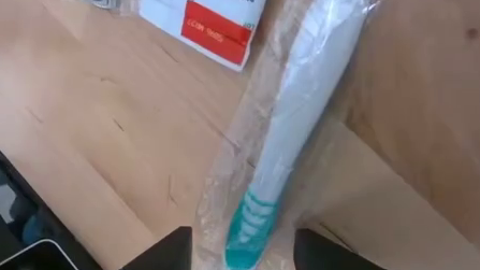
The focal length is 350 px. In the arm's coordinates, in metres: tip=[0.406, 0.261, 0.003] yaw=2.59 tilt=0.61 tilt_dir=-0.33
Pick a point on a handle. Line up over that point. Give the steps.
Handle: pixel (277, 189)
Where the gripper would land: (252, 240)
Gap right in the image ≈ 0.007 m
Gap up in the image ≈ 0.021 m
Image right, in the arm's axes = (cos(yaw), sin(yaw)) = (cos(2.59), sin(2.59)) = (-0.852, 0.524)
Image up, in the arm's axes = (-sin(yaw), cos(yaw)) = (-0.524, -0.852)
Move = gap right * image right + gap up * image up = 0.007 * (-0.852, 0.524) + 0.021 * (-0.524, -0.852) = (-0.017, -0.014) m
New position = tip + move = (0.406, 0.261) + (-0.017, -0.014) = (0.389, 0.247) m
Distance to move = sqrt((-0.017)^2 + (-0.014)^2) = 0.022 m
Lined up before the move (within 0.02 m)? 0.022 >= 0.02, so no
